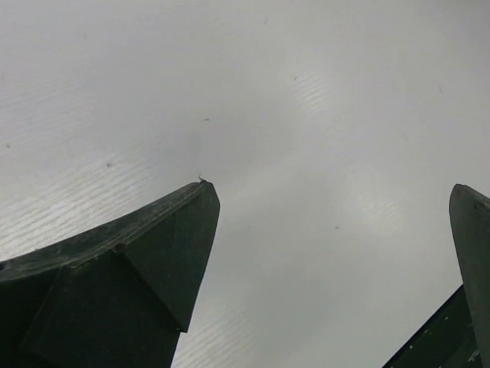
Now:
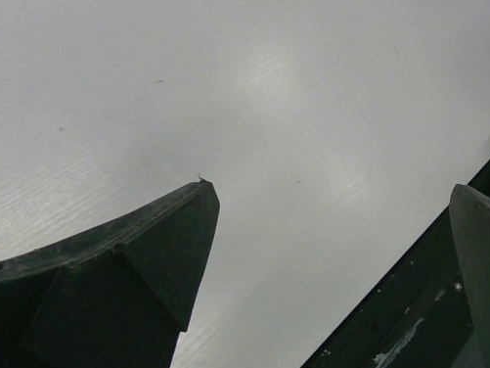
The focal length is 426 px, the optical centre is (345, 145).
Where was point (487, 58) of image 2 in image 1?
out of view
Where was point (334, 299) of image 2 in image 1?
[364, 355]
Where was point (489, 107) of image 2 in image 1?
out of view
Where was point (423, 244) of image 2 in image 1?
[458, 299]
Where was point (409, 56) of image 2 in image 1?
[455, 99]
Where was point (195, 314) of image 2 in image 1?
[222, 364]
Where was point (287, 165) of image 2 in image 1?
[325, 211]
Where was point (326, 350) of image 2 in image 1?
out of view
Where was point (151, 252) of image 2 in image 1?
on the gripper
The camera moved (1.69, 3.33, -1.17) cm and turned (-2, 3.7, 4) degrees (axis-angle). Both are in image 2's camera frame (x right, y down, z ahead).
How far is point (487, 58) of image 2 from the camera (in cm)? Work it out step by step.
Same point in image 1: out of view, so can't triangulate
Depth ≈ 67.9 cm
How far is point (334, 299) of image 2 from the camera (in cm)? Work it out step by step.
Same point in image 1: (364, 355)
Lens distortion: small
Without the rotation = (364, 355) rotated by (2, -3.7, -4) degrees = (350, 336)
Parallax in y = 336 − 299 = 37 px
Pixels from centre = 336 − 145 = 191 px
Depth = (focal length × move down − pixels from centre × move ahead) ÷ parallax = (426 × 3.33 − 191 × (-1.17)) ÷ 37 = (1418.58 − (-223.47)) ÷ 37 = 1642.05 ÷ 37 = 44.4 cm
